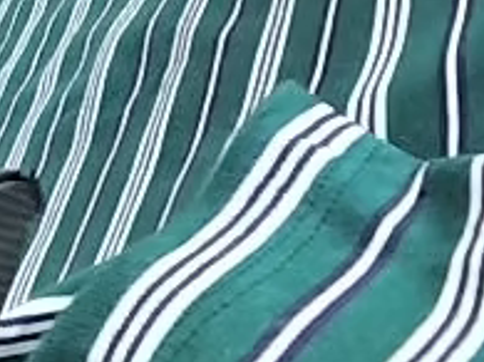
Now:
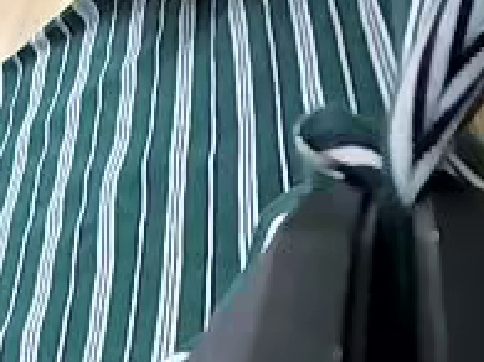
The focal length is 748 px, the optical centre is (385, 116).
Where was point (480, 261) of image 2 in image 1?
on the gripper
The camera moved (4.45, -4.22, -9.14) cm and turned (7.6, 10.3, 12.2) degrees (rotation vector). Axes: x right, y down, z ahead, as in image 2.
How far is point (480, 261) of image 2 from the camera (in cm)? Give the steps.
Same point in image 1: it moves with the camera, so can't triangulate
Estimated depth ≈ 7.3 cm
